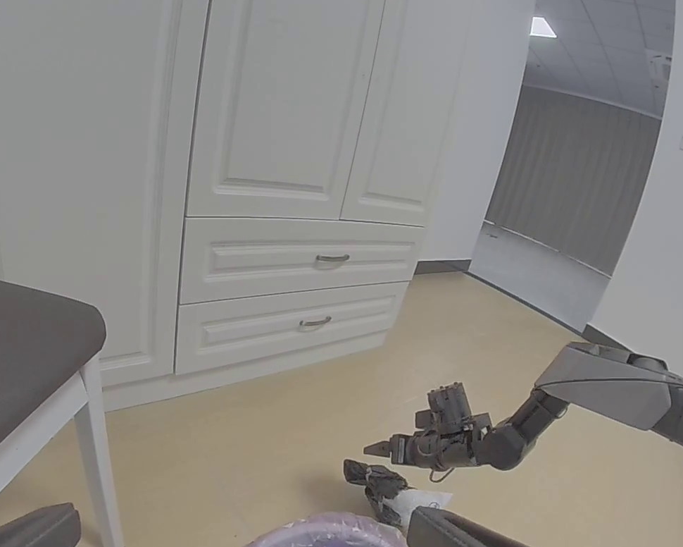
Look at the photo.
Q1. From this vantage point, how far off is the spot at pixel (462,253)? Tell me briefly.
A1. The spot at pixel (462,253) appears at a camera distance of 2727mm.

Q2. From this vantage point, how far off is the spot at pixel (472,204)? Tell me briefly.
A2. The spot at pixel (472,204) appears at a camera distance of 2563mm.

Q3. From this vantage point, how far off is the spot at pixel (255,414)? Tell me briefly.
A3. The spot at pixel (255,414) appears at a camera distance of 821mm.

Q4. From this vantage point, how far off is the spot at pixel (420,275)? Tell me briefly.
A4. The spot at pixel (420,275) appears at a camera distance of 2423mm.

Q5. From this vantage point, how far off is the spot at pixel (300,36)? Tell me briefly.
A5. The spot at pixel (300,36) appears at a camera distance of 656mm.

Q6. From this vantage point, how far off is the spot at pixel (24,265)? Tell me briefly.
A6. The spot at pixel (24,265) appears at a camera distance of 444mm.

